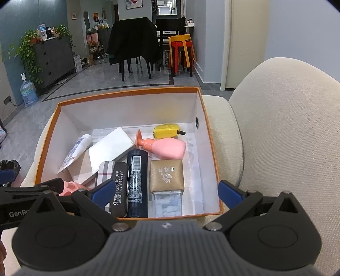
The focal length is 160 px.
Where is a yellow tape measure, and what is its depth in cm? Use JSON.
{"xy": [166, 130], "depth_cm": 31.1}
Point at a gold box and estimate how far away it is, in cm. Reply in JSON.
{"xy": [166, 174], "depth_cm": 26.7}
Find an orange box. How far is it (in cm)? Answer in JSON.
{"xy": [131, 93], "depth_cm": 27.4}
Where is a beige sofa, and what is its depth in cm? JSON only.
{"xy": [287, 131], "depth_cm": 22.1}
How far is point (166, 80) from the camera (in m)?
1.949
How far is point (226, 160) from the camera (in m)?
0.335
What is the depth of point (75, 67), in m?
2.817
